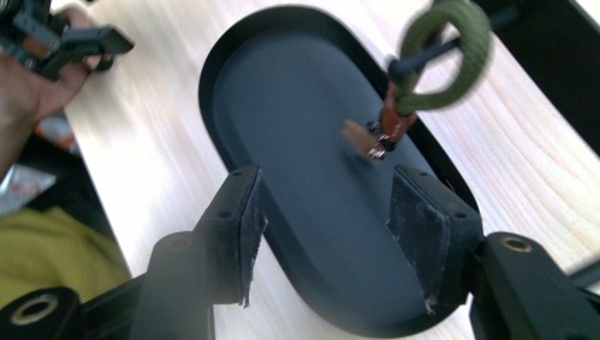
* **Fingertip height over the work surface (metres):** 0.16
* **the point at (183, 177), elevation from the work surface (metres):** 0.00
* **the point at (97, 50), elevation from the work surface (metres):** 0.09
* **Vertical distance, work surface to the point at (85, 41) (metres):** 0.10
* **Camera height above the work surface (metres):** 0.27
